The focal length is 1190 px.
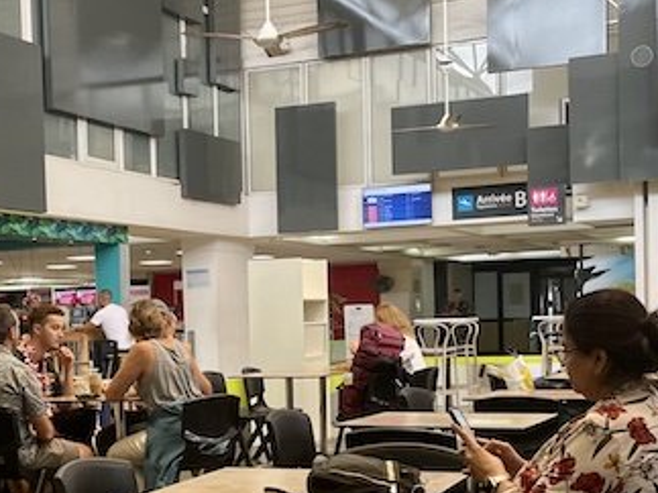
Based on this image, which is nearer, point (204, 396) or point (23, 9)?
point (204, 396)

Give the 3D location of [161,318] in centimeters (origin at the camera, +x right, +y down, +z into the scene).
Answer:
(-94, 41, 666)

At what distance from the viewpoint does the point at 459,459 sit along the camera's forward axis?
4.55 metres

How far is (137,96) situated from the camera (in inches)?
586

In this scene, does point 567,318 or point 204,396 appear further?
point 204,396

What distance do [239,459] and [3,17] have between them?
7206 millimetres

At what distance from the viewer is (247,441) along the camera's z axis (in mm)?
8027

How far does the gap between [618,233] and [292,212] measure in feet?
15.9

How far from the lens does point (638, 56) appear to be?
48.7 ft

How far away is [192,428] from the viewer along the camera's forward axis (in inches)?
247

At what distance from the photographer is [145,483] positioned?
6482 mm

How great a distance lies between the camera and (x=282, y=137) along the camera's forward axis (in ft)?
56.8

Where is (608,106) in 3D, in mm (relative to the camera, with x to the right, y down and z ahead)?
(3340, -1653, 15079)

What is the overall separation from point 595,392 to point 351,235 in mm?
14944

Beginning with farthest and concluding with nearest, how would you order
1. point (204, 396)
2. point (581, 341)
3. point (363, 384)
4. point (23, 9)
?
point (23, 9)
point (363, 384)
point (204, 396)
point (581, 341)

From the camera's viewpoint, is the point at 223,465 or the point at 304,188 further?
the point at 304,188

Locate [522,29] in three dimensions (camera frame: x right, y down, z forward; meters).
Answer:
(2.38, -2.68, 15.59)

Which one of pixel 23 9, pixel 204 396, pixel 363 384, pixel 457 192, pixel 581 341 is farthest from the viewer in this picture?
pixel 457 192

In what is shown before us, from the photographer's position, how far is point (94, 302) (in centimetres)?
1755

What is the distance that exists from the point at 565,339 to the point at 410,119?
13776mm

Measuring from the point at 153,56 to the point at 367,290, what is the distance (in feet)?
31.5

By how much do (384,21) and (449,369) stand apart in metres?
5.29

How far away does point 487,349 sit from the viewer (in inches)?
954
